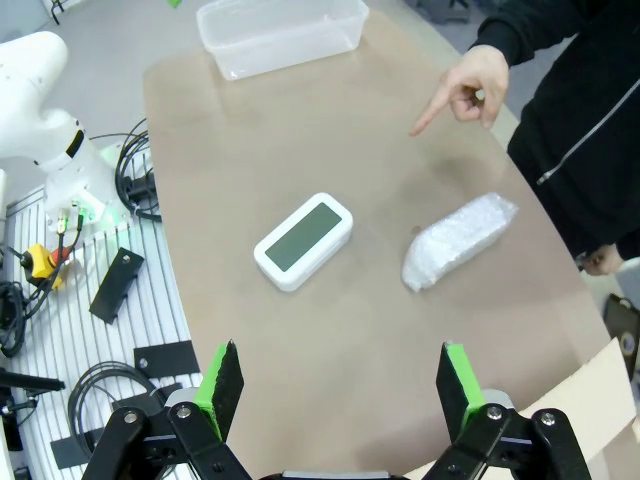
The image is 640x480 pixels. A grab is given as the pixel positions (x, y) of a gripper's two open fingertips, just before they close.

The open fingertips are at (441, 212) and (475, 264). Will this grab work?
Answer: Yes

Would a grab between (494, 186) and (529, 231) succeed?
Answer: No

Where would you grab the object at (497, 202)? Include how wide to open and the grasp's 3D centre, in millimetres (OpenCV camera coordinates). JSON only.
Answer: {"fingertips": [[443, 211], [482, 260]], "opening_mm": 87, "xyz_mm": [195, -18, 471]}

